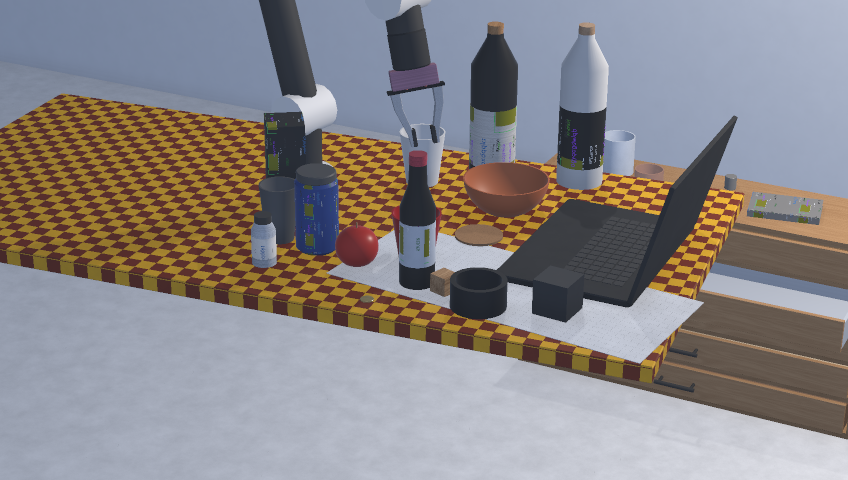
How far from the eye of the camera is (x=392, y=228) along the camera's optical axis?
2.99 m

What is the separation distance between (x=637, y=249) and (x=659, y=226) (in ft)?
0.85

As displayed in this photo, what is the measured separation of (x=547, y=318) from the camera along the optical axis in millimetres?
2675

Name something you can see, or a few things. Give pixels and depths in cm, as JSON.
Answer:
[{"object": "jar", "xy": [316, 209], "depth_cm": 284.2}, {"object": "coaster", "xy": [478, 235], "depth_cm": 295.5}]

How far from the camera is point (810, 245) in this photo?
12.908 ft

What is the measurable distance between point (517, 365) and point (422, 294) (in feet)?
5.59

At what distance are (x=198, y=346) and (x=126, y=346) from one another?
194 mm

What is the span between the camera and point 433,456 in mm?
4005

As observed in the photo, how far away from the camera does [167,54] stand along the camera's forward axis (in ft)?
20.59

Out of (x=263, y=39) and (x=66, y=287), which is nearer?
(x=66, y=287)

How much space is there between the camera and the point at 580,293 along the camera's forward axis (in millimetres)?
2688

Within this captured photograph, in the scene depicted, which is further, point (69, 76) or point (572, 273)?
point (69, 76)

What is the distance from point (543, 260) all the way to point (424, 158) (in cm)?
30.6

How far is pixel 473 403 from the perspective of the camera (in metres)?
4.24

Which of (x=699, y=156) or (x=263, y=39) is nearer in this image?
(x=699, y=156)

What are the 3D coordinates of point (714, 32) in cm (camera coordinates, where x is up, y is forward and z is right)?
(65.5, 526.1, 91.6)

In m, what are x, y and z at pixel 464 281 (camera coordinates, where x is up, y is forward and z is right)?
(-0.068, 2.728, 0.066)

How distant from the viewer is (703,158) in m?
2.73
